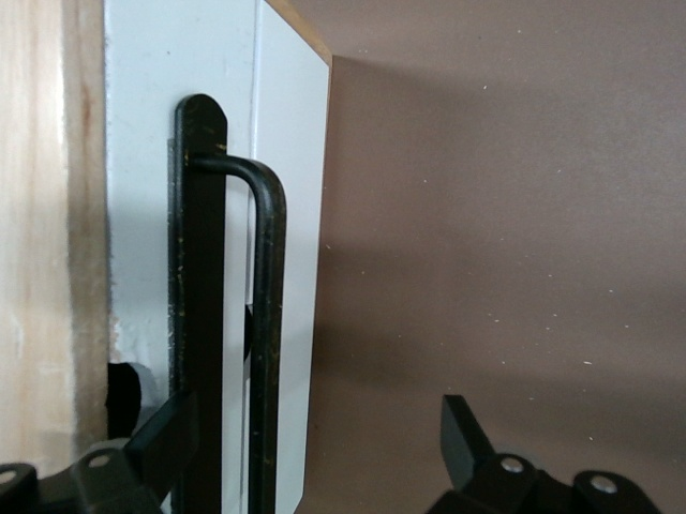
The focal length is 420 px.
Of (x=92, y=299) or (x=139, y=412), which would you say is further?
(x=139, y=412)

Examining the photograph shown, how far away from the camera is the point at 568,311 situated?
0.27 m

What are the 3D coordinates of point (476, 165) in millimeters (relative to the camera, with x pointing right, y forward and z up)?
(85, 272, 63)

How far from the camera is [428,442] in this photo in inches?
12.05

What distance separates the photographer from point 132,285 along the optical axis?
129 millimetres

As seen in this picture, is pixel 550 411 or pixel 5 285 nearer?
pixel 5 285

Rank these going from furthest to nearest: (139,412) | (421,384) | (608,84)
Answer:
(421,384) → (608,84) → (139,412)

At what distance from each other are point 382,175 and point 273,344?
0.17 meters

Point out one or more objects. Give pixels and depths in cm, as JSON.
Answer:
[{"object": "handle", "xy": [266, 322], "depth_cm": 15.3}]

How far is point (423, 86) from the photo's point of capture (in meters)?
0.28

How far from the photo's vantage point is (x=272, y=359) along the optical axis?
15.6cm

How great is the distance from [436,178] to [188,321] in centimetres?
19.2

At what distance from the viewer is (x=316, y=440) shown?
33.1cm

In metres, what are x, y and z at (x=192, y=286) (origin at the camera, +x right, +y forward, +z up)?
(-0.057, 0.152, -0.009)

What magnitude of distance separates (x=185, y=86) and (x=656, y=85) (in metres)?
0.26

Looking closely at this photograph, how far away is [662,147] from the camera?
0.797 ft

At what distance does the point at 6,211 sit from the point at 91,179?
24 mm

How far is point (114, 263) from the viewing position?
0.12 meters
